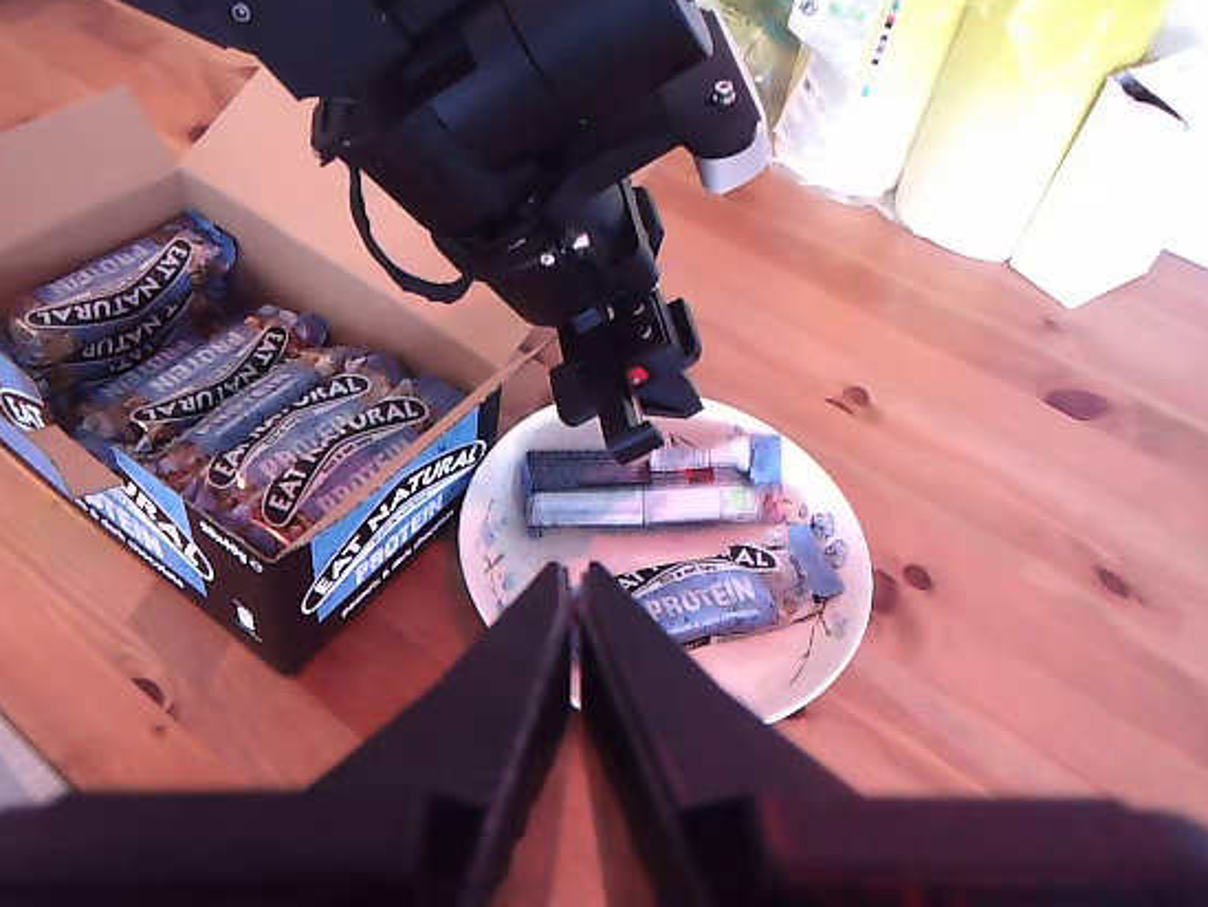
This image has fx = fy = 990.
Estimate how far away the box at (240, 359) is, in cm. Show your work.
Actual size ≈ 28.4 cm
Endpoints: (12, 132), (423, 540)
Size in the image = √((423 - 12)² + (540 - 132)²) = 579 px
Distance from the camera = focal length × actual size / size in the image = 990 × 28.4 / 579 = 48.6 cm
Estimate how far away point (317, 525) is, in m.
0.384
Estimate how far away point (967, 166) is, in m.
0.684
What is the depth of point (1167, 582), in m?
0.527
